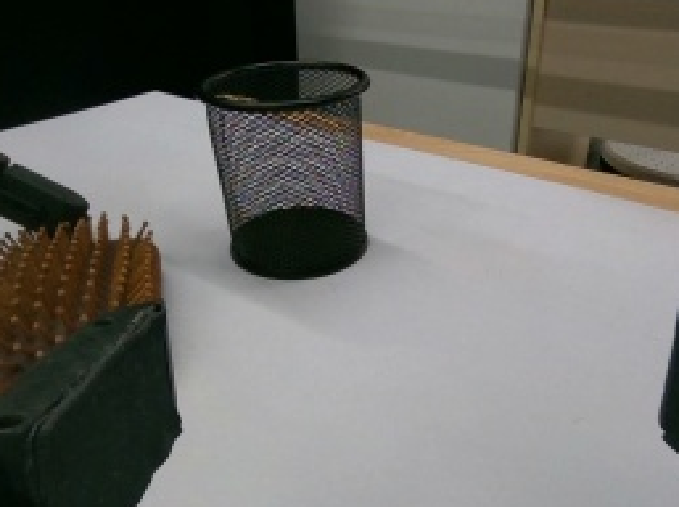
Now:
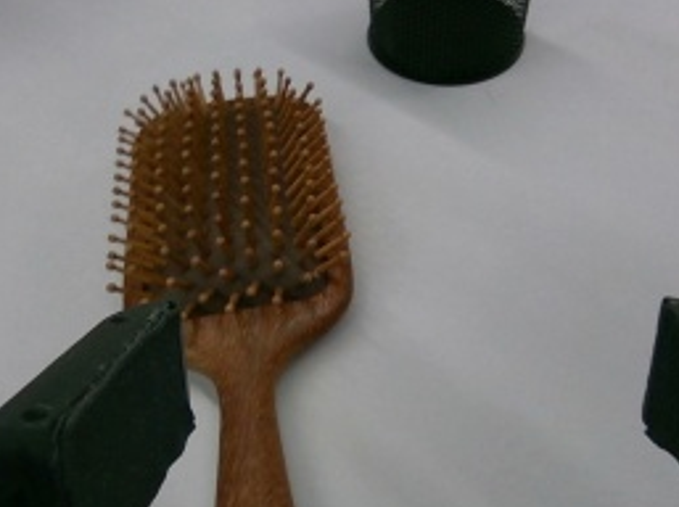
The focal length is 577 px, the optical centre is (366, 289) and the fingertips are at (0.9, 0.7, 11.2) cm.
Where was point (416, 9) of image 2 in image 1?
[268, 224]
